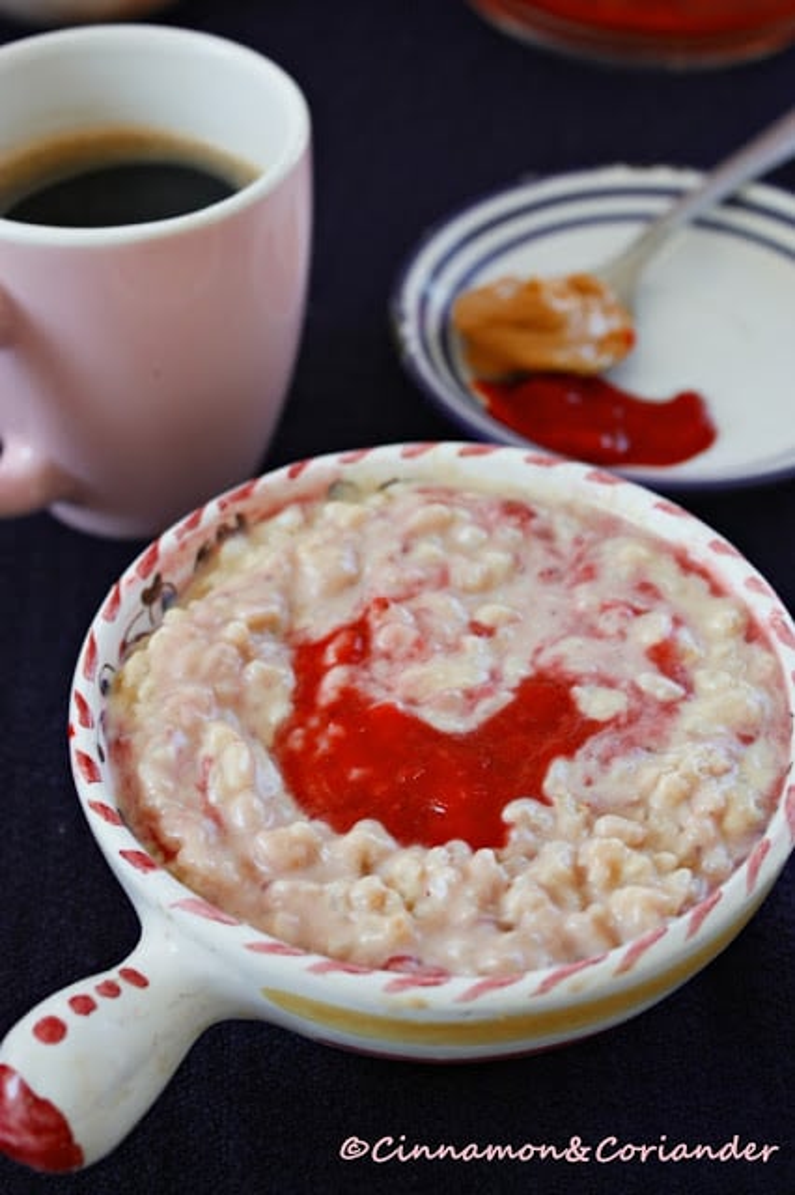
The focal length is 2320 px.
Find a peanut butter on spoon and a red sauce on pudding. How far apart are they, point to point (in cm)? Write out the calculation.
Peanut butter on spoon: pixel (542, 325), depth: about 59.4 cm
Red sauce on pudding: pixel (417, 757), depth: about 45.5 cm
Gap across the image: about 10.6 cm
Depth gap = 59.4 - 45.5 = 13.9 cm
Total distance = sqrt(gap across the image^2 + depth gap^2) = sqrt(10.6^2 + 13.9^2) = 17.5 cm
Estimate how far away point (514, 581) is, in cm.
49.2
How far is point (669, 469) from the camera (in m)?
0.567
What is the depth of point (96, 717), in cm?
45.6
